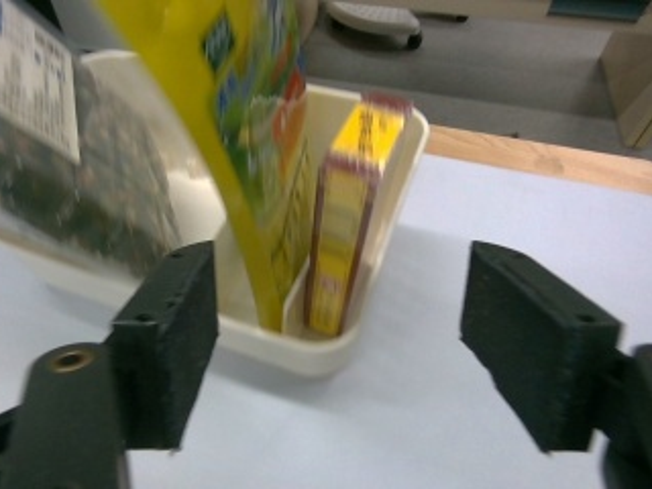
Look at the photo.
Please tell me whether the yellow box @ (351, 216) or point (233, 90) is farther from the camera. I'd go with the yellow box @ (351, 216).
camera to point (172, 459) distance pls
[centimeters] Depth: 21.3 cm.
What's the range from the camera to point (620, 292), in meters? The camera is 0.285 m from point (620, 292).
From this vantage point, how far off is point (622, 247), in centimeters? Roughly 30.9 cm.
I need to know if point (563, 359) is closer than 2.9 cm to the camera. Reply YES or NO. NO.
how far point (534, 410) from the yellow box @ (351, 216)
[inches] Looks like 4.4 in.
